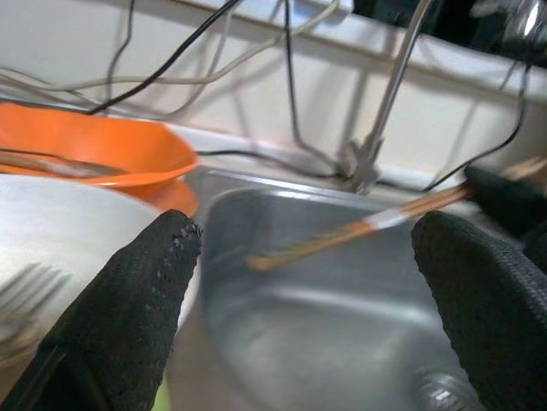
The estimated depth of pixel (46, 85) from the camera is 47.3 cm.
Relative to the camera, pixel (366, 314) sits at a depth of 57.0 cm.
Pixel (525, 375) and pixel (326, 294) sit about 51.8 cm from each other.
A straight line from pixel (93, 190) to pixel (46, 85) would be 37.2 cm long.
